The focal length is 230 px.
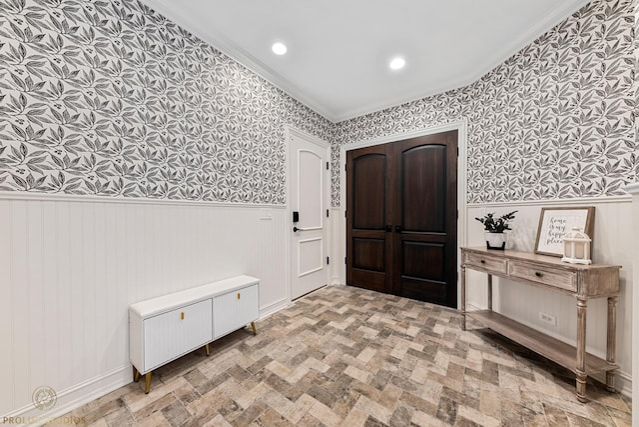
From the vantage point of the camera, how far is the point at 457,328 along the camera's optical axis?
2254mm

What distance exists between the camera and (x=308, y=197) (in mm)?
3232

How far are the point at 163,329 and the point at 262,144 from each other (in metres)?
1.88

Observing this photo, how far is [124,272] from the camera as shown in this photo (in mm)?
1567

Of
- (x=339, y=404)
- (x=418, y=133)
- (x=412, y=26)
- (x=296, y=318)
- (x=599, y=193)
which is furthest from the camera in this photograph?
(x=418, y=133)

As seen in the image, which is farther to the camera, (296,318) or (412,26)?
(296,318)

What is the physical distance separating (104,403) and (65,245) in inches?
38.4

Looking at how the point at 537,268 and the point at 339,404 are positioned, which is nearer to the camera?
the point at 339,404

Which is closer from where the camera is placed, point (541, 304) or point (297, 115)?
point (541, 304)

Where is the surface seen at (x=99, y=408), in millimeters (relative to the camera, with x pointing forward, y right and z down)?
(1347, -1292, 1142)

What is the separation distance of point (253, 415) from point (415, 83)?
136 inches

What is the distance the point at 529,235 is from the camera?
2051 millimetres

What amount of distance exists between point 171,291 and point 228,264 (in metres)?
0.52

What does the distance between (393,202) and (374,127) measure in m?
1.15

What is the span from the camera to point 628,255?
1.50 metres

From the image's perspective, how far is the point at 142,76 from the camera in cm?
164

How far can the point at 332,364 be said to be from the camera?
67.9 inches

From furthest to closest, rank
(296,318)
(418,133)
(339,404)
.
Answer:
(418,133)
(296,318)
(339,404)

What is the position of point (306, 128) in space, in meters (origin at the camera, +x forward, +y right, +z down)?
(3.18, -0.19, -1.18)

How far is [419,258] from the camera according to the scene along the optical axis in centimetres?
295

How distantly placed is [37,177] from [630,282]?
364cm

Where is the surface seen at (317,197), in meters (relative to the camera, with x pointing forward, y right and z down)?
(3.40, -0.04, -0.24)

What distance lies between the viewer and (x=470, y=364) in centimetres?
171
